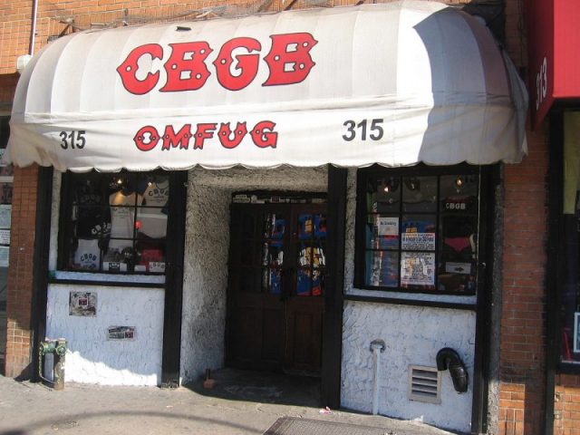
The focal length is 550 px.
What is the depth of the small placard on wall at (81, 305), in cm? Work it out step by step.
Opposite edges: (68, 303), (97, 303)
True size ≈ 33.5 cm
Apparent size = 97 − 68 = 29 px
Depth = focal length × true size ÷ apparent size = 550 × 33.5 ÷ 29 = 635.3 cm
